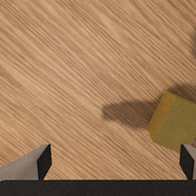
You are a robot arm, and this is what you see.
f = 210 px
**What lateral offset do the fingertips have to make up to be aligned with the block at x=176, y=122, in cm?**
Should be 8 centimeters to the right.

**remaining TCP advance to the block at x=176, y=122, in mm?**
Estimated 119 millimeters.

